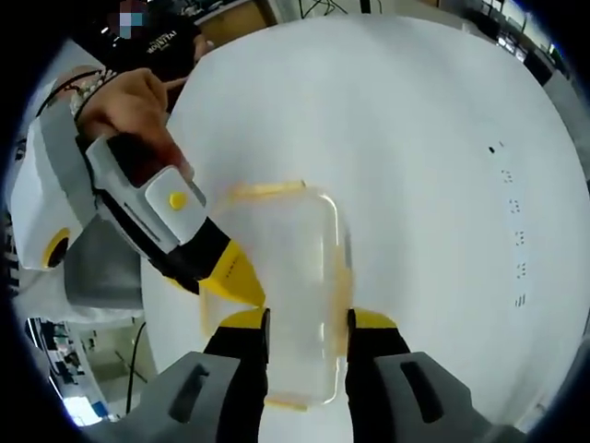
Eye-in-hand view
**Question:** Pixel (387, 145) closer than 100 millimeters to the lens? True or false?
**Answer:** False

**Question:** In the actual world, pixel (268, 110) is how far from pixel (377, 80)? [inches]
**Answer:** About 6.7 inches

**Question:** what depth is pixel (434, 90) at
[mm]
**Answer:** About 192 millimeters

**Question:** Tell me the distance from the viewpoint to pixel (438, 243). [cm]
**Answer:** About 16.6 centimeters

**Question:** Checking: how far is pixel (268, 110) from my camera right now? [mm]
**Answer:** About 248 millimeters

